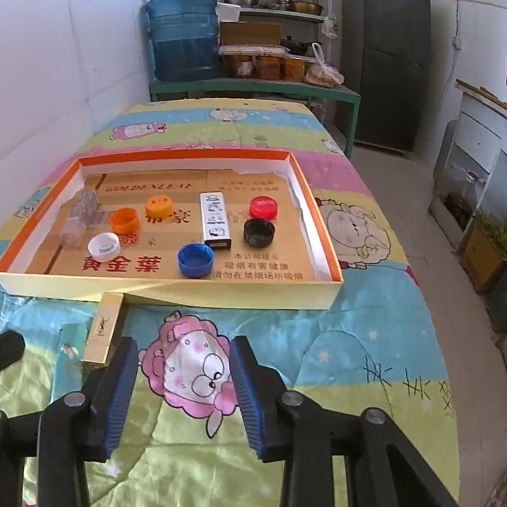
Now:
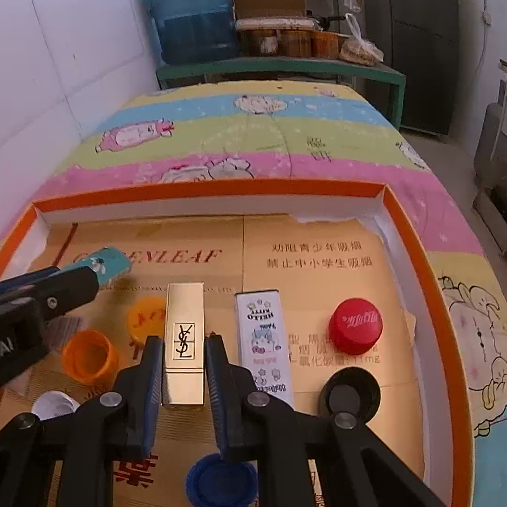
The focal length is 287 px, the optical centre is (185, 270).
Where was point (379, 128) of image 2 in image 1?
[313, 131]
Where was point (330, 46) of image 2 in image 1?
[296, 71]
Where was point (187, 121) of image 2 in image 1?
[175, 124]
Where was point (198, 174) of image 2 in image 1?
hidden
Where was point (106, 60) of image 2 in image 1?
[115, 74]
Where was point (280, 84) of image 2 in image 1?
[247, 101]
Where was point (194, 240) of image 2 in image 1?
[178, 180]
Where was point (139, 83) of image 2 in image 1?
[135, 94]
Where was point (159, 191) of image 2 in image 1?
[160, 154]
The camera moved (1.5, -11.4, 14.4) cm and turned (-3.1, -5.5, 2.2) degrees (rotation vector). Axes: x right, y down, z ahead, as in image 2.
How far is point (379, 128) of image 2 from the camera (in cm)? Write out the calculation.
Match in image 1: (313, 131)
Lens distortion: too large to triangulate
Depth ≈ 30.4 cm
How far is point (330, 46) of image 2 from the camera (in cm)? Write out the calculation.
Match in image 1: (296, 71)
Lens distortion: too large to triangulate
Depth ≈ 61.4 cm
